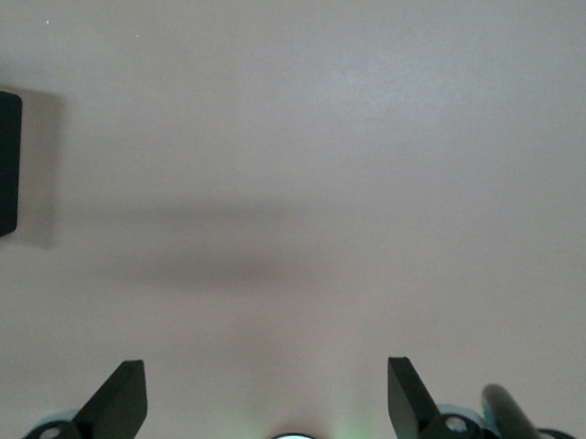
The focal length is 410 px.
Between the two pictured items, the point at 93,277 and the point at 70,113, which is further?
the point at 93,277

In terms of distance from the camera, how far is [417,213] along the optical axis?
2.090 ft

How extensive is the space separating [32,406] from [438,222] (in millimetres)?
782

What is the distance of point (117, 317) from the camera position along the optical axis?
2.298 feet

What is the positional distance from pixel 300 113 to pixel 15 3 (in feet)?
1.493

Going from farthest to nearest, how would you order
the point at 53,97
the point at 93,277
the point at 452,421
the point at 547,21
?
1. the point at 93,277
2. the point at 53,97
3. the point at 547,21
4. the point at 452,421

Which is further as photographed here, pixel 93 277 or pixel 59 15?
pixel 93 277

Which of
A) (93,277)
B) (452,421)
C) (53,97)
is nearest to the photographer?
(452,421)

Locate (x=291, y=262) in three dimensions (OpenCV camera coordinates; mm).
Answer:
(-2, 68, 663)

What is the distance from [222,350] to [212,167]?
0.310 metres

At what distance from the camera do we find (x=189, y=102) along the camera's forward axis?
622mm

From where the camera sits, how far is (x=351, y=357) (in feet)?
2.270

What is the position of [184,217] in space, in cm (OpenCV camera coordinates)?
(-17.3, -0.3, 65.8)

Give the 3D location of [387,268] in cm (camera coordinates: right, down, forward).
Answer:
(15.1, 7.8, 65.7)

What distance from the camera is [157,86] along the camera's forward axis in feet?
2.032

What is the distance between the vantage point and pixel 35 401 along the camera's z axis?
2.432 ft

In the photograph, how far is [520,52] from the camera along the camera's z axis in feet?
1.910

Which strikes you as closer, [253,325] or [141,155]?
[141,155]

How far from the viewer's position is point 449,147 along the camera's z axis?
2.016ft

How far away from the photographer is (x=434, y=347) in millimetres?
680

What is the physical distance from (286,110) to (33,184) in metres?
0.426

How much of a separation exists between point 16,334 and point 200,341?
1.074 feet

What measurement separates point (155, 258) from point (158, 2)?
39.2cm
